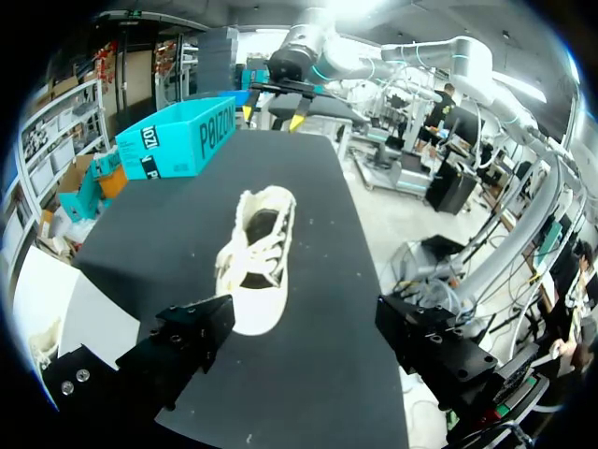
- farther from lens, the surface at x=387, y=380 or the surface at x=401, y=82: the surface at x=401, y=82
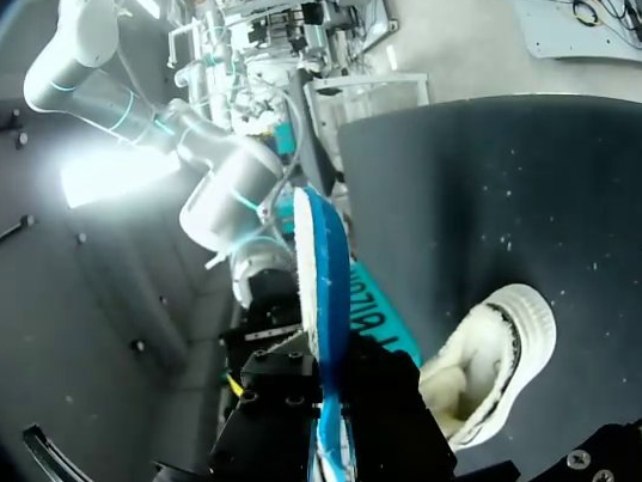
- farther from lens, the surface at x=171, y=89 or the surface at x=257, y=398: the surface at x=171, y=89
